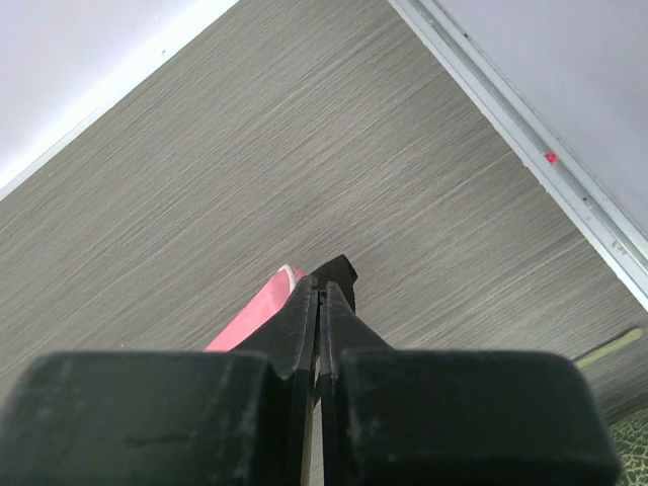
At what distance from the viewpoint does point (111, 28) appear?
42.9 cm

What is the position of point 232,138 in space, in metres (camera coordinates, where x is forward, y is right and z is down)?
(0.416, -0.098, -0.110)

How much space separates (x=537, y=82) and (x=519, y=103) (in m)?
0.036

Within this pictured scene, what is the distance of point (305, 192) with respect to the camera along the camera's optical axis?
380 mm

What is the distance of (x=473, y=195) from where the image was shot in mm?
333

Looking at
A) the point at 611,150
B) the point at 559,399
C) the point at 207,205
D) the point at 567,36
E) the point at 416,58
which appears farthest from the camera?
the point at 207,205

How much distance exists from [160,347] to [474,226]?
0.323m

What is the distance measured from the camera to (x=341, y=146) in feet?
1.238

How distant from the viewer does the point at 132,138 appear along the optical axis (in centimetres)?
45.9

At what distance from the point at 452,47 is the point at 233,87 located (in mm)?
226

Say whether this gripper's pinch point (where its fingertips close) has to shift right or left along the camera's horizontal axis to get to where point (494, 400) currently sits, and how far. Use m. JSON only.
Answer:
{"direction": "right", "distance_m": 0.017}

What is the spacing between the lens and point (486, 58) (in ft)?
1.099

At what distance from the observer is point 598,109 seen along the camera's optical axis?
0.244 m

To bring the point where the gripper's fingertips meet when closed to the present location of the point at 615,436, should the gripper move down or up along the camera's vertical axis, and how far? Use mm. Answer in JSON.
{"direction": "down", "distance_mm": 94}

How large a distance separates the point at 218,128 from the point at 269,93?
67 millimetres

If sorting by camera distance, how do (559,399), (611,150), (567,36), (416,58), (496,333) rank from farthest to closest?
(416,58) > (496,333) > (611,150) > (567,36) > (559,399)

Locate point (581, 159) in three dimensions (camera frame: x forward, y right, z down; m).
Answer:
(0.298, 0.194, -0.063)

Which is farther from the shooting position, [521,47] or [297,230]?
[297,230]

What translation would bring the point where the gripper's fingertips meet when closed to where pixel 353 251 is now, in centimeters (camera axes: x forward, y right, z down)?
(20.7, 2.8, -1.0)

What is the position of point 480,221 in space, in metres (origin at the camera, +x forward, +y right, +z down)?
(0.328, 0.128, -0.018)

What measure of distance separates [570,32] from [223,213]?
1.038 ft

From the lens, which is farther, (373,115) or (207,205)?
(207,205)

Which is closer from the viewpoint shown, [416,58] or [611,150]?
[611,150]

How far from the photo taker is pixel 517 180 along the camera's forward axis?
32.4 cm

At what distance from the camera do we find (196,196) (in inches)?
16.41

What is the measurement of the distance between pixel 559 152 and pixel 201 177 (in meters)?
0.334

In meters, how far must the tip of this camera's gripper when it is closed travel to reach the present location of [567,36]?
0.217
